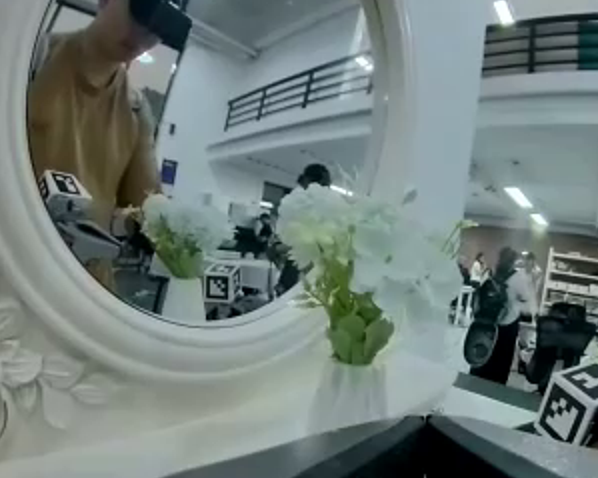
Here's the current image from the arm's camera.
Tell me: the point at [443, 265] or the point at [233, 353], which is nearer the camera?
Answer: point at [443, 265]
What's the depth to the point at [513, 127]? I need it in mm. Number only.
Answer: 2218
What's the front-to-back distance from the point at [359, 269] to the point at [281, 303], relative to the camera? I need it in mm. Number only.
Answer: 254
